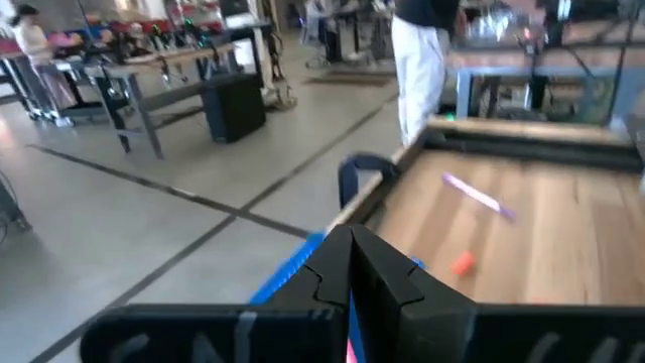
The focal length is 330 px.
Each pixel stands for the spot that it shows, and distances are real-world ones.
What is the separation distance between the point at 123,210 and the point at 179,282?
1049 mm

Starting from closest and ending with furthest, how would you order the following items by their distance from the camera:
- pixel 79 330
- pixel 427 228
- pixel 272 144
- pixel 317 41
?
pixel 427 228, pixel 79 330, pixel 272 144, pixel 317 41

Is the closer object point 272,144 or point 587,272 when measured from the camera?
point 587,272

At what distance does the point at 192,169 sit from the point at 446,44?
2.151 metres

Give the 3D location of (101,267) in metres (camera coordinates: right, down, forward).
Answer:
(-1.218, 0.454, 1.762)

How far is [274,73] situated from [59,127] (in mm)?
3110

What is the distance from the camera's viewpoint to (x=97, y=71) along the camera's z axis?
3.047 m

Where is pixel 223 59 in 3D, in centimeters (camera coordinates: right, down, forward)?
(-116.1, -142.2, 371.9)

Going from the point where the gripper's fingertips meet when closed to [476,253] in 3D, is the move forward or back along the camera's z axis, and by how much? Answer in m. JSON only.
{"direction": "forward", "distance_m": 0.250}

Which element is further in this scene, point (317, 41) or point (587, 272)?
point (317, 41)

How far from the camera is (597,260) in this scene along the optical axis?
33.1 cm

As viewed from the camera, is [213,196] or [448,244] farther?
[213,196]

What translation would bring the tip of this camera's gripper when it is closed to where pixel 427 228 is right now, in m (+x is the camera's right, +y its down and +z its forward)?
(0.119, 0.036, 0.298)

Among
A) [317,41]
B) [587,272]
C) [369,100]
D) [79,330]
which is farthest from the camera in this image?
[317,41]

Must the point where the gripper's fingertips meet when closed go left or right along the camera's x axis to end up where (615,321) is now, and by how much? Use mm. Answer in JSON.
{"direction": "right", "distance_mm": 22}

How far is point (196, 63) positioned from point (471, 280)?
4041 mm

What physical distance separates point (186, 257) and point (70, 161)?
2.486 meters

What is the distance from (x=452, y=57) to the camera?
1.437 m

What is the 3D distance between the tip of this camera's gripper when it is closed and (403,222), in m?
0.329

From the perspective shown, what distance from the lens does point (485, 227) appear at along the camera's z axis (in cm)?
39.7

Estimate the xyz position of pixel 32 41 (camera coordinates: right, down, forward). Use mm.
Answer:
(-3299, -1610, 3656)

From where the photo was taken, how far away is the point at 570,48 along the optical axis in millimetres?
1215

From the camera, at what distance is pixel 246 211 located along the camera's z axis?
2083 mm

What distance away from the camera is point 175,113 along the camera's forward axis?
11.716 feet

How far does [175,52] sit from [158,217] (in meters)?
1.829

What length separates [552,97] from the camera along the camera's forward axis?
2.540 m

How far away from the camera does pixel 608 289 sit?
0.299m
